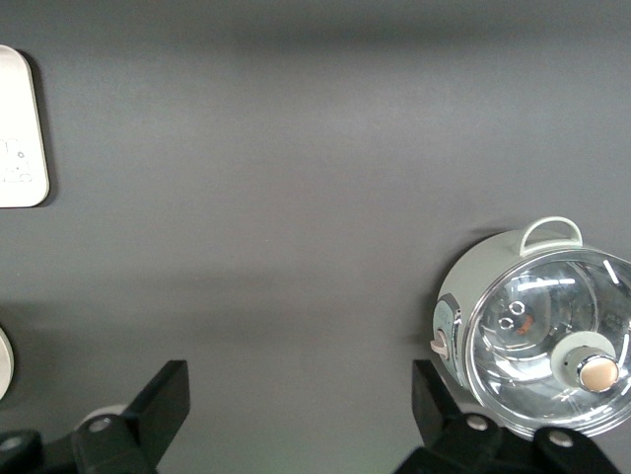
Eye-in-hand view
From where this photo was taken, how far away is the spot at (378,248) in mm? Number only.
562
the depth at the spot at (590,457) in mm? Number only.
89
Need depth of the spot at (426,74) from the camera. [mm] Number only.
516
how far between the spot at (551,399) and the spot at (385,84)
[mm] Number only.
465
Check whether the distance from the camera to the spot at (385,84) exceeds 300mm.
Yes.
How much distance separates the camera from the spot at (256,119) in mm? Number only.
533
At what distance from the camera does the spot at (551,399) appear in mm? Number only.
483
